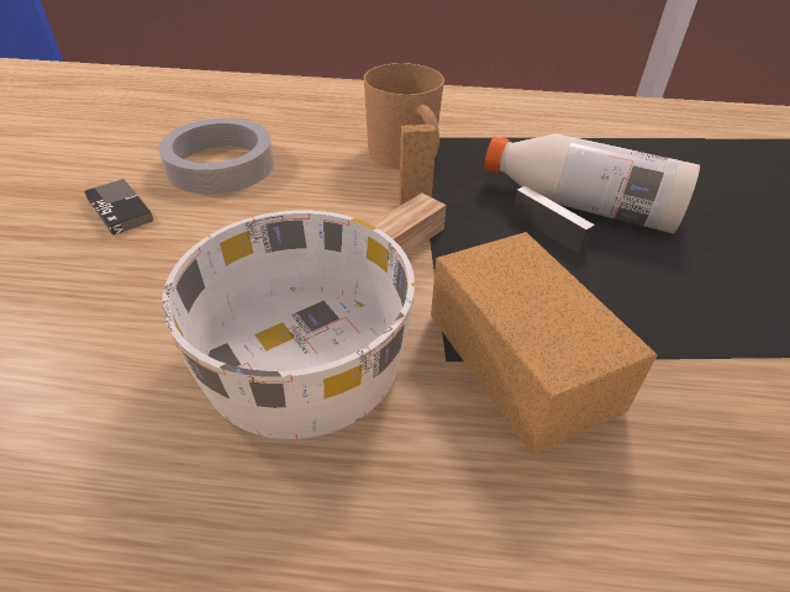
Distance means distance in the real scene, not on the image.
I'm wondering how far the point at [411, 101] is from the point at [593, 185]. Approx. 16.8 cm
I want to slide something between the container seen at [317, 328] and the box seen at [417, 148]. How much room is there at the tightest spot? Approx. 11.0 cm
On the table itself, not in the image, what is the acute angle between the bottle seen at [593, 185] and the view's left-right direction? Approx. 25 deg
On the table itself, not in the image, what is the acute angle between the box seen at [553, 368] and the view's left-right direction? Approx. 65 deg
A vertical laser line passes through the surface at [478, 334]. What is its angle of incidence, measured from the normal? Approx. 90 deg
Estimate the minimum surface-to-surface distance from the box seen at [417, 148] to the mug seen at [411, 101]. Approx. 2.0 cm
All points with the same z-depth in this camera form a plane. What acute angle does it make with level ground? Approx. 47 deg
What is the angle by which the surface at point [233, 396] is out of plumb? Approx. 6 deg
